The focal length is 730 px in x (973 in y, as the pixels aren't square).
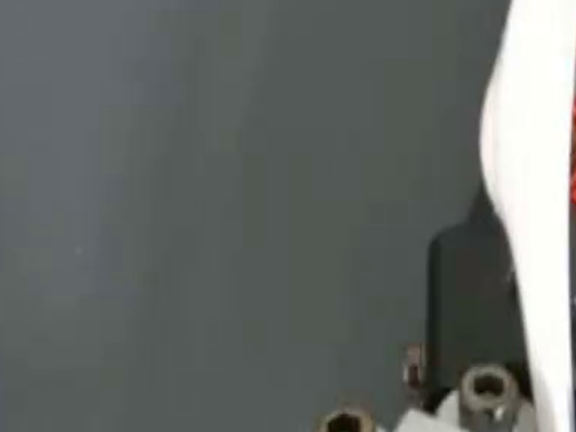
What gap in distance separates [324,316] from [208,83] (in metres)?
0.053

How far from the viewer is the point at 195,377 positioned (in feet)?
0.550

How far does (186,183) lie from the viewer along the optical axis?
0.590 feet

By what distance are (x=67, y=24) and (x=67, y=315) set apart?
54 mm

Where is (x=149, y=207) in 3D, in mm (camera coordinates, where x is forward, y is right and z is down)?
(178, -30, -2)

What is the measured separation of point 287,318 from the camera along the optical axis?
17.1 cm

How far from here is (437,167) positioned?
179 mm

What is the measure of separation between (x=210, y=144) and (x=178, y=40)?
0.023 metres

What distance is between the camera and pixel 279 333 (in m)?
0.170

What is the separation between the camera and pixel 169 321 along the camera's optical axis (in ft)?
0.561

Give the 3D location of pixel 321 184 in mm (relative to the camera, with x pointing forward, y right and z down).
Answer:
(179, 9, -6)

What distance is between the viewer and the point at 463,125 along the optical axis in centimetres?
18.2

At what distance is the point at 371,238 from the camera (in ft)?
0.576

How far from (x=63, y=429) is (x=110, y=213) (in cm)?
3.7

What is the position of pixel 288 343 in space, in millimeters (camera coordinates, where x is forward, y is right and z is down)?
(170, 1, 22)

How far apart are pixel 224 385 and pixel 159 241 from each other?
0.097 ft

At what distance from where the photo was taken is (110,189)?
0.588 ft

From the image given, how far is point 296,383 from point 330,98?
2.15 inches
